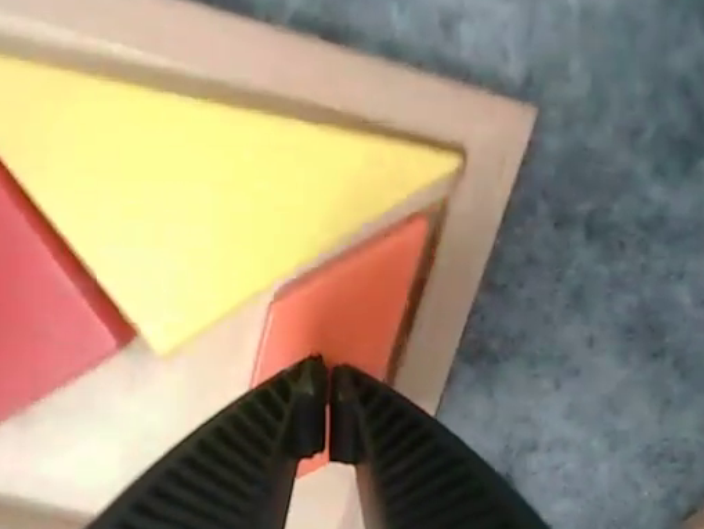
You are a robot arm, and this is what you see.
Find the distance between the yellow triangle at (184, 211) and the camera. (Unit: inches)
4.5 inches
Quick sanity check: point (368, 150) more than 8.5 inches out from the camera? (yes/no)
no
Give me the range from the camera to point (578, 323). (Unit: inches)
5.0 inches
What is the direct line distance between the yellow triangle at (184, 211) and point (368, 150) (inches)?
1.4 inches
